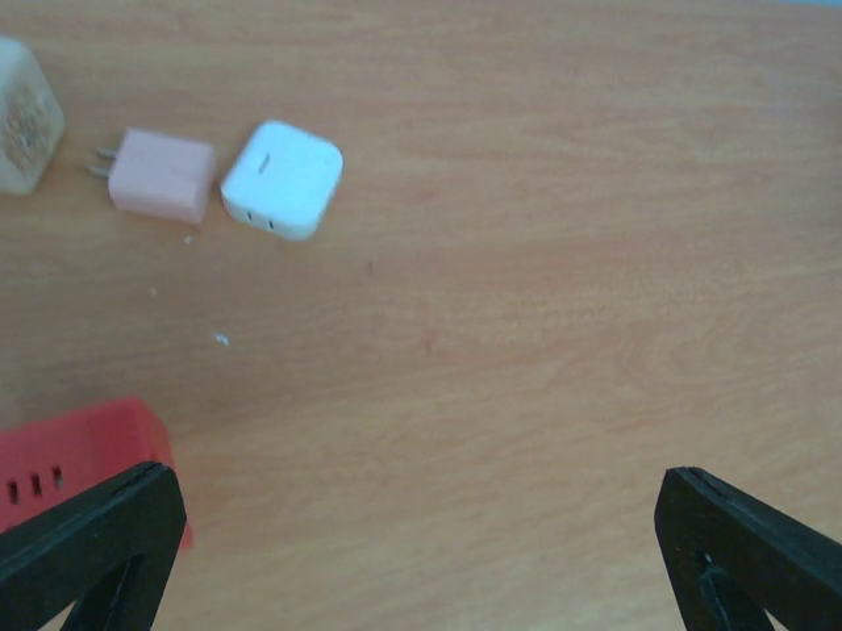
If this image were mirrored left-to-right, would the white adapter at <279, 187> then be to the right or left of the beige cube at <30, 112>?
left
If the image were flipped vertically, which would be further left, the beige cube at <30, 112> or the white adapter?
the beige cube
